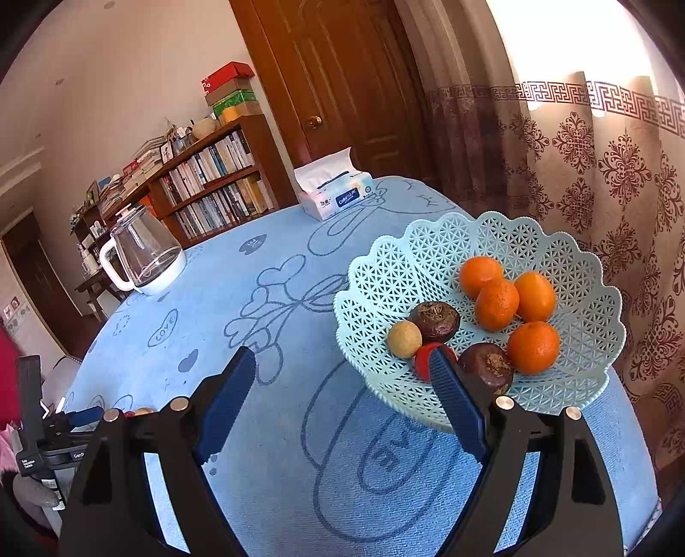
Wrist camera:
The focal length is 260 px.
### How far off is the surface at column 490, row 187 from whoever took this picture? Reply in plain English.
Roughly 0.823 metres.

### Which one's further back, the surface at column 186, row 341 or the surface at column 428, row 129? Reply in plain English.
The surface at column 428, row 129 is the more distant one.

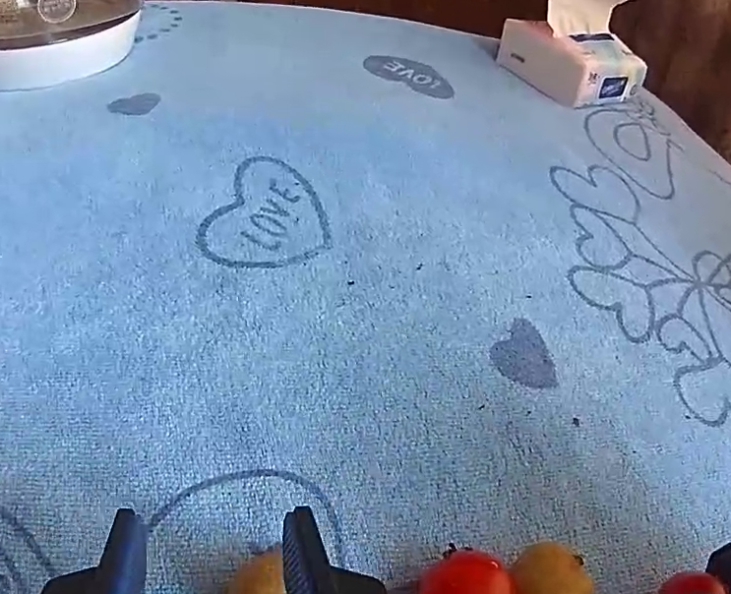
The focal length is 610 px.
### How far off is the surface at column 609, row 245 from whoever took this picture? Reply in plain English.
Roughly 0.324 metres.

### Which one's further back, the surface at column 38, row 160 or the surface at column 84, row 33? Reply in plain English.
The surface at column 84, row 33 is the more distant one.

